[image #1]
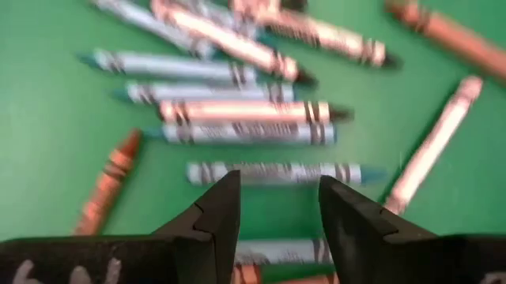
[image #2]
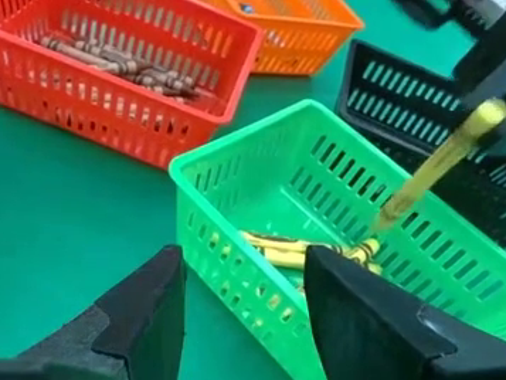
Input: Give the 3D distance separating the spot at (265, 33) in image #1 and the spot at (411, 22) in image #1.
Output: I'd say 7.3 centimeters.
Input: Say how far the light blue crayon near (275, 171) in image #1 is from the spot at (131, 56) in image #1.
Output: It's about 9.0 centimeters.
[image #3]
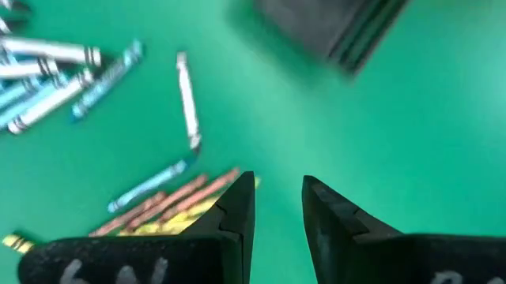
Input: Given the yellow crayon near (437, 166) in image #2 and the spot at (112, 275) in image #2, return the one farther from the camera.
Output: Farther: the spot at (112, 275) in image #2
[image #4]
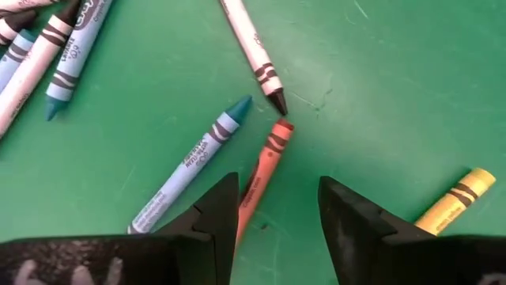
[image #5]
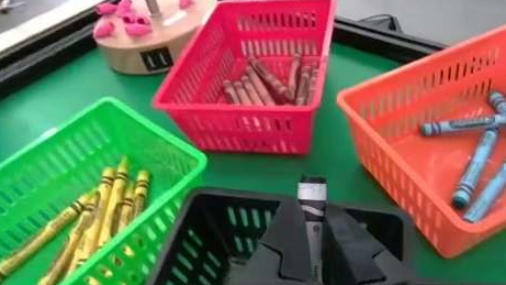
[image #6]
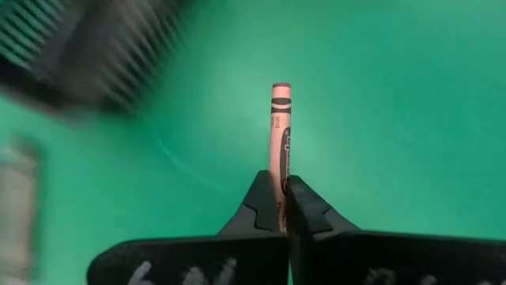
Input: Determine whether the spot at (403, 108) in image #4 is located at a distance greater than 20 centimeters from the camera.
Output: no
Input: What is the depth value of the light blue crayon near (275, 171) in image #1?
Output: Maybe 12.5 centimeters.
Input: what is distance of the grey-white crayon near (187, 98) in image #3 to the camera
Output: About 24.9 centimeters.
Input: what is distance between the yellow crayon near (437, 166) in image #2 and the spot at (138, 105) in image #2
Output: approx 13.8 centimeters
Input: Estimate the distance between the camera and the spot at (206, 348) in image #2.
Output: Maybe 20.8 centimeters.
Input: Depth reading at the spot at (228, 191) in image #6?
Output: Somewhere near 15.7 centimeters.
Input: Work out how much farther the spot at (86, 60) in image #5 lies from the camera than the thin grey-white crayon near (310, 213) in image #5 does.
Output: That's about 33.6 centimeters.
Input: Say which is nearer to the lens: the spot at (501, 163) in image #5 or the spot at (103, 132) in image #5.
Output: The spot at (501, 163) in image #5 sits closer.
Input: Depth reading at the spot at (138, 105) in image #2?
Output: 22.6 centimeters or so.
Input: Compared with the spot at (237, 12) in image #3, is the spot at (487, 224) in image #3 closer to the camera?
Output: no
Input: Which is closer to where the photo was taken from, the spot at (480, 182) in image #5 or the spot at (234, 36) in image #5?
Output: The spot at (480, 182) in image #5, by the look of it.
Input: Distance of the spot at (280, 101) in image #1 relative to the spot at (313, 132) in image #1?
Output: roughly 2.1 centimeters
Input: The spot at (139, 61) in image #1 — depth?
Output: Close to 12.3 centimeters.
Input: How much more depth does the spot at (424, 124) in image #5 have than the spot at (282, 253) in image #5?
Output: Approximately 17.9 centimeters.
